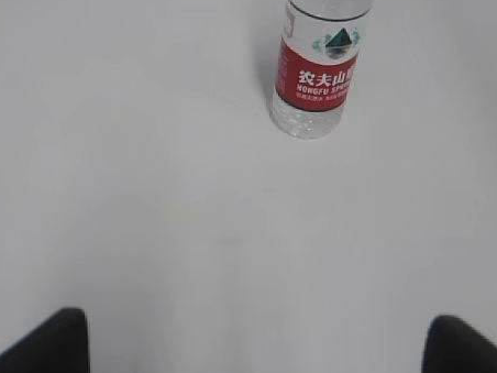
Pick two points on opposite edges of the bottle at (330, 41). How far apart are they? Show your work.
Real span ≈ 5.9 cm
Opposite edges: (281, 36), (359, 45)
Apparent span = sqrt((359 - 281)^2 + (45 - 36)^2) = 79 px
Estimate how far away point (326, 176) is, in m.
0.444
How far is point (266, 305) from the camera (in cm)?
36.6
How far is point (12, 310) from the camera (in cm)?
35.4
